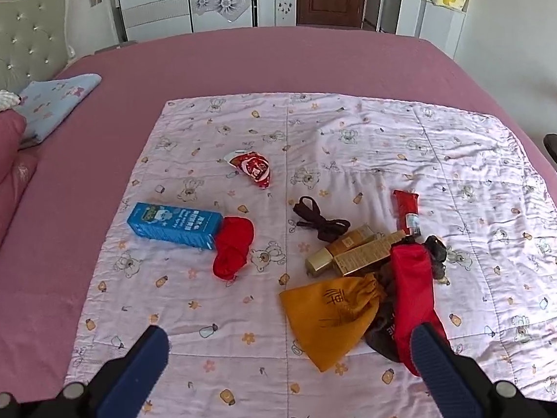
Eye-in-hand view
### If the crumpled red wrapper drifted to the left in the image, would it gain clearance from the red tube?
Yes.

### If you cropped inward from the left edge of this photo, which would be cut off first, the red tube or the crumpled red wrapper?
The crumpled red wrapper.

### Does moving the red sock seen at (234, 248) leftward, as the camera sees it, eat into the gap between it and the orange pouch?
No.

